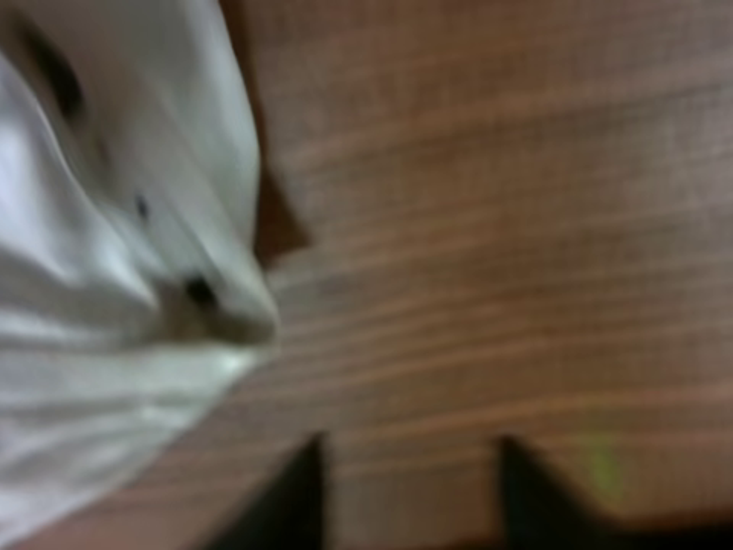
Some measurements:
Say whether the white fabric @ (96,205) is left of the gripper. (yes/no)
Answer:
yes
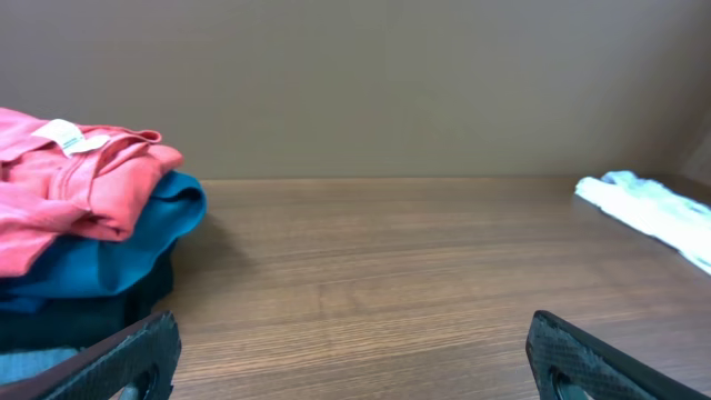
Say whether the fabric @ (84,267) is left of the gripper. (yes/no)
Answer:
yes
